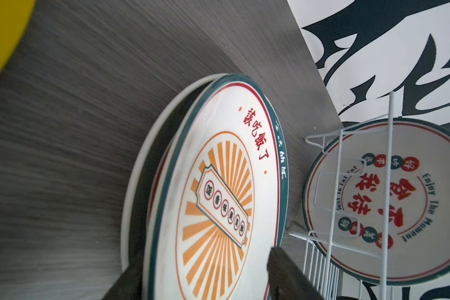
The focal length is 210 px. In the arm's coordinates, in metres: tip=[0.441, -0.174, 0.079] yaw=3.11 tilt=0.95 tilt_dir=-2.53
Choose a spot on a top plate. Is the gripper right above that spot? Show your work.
Top plate: at (442, 200)
Where the gripper would land: (208, 260)
Offset right in the image ≈ 0.264 m
Offset up in the image ≈ -0.003 m
Image right, in the arm's axes = (cos(yaw), sin(yaw)) = (cos(3.11), sin(3.11)) = (-1.000, 0.032)
Image up, in the arm's axes = (-sin(yaw), cos(yaw)) = (-0.032, -1.000)
Move = offset right * image right + offset up * image up = 0.264 * (-1.000, 0.032) + (-0.003) * (-0.032, -1.000) = (-0.264, 0.011) m
New position = tip + move = (0.441, -0.174) + (-0.264, 0.011) = (0.177, -0.163) m
Length of the move = sqrt((-0.264)^2 + 0.011^2) = 0.264 m
Lined up (within 0.02 m)? 0.264 >= 0.02, so no
